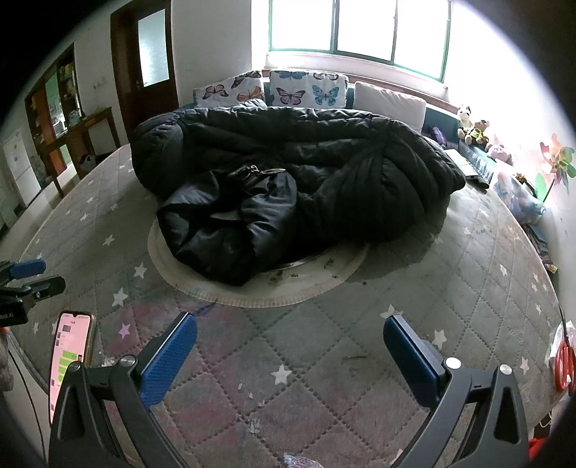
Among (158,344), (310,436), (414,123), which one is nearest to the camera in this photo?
(158,344)

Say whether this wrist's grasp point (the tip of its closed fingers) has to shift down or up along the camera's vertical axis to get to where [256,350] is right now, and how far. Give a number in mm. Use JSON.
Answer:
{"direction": "down", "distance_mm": 42}

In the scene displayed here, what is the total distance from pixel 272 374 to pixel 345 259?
0.423 feet

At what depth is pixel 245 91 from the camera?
123.7cm

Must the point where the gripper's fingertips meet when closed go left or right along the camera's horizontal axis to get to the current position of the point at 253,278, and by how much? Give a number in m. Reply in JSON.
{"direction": "left", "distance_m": 0.033}

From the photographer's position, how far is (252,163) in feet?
0.820

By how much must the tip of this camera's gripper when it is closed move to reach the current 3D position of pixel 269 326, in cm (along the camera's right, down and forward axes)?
(-1.7, 2.7, 4.0)

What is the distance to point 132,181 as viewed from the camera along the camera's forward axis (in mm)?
333

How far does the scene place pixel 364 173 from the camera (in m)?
0.198

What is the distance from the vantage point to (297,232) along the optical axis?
0.211 m

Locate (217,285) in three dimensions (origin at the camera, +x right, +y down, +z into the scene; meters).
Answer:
(-0.065, 0.035, 0.193)

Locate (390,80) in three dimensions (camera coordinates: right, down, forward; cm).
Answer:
(84.7, -139.1, 132.6)

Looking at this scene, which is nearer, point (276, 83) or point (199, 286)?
point (199, 286)

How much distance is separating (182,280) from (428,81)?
221.7 cm

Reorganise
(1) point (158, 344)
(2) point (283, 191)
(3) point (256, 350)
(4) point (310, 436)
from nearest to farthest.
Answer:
(1) point (158, 344) < (4) point (310, 436) < (3) point (256, 350) < (2) point (283, 191)

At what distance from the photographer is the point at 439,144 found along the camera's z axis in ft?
3.854

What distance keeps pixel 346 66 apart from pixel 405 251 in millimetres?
1903

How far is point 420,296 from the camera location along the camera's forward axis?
18.6cm

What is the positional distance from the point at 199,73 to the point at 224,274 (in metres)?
1.860

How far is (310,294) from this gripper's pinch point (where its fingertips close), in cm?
6.3

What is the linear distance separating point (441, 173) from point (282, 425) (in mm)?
275

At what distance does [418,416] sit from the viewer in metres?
0.111

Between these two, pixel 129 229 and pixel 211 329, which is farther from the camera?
pixel 129 229

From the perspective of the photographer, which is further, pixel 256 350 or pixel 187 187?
pixel 187 187

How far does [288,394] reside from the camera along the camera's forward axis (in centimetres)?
13.2

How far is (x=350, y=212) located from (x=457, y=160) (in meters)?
0.481

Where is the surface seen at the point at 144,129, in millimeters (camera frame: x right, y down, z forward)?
(-206, -167, 233)
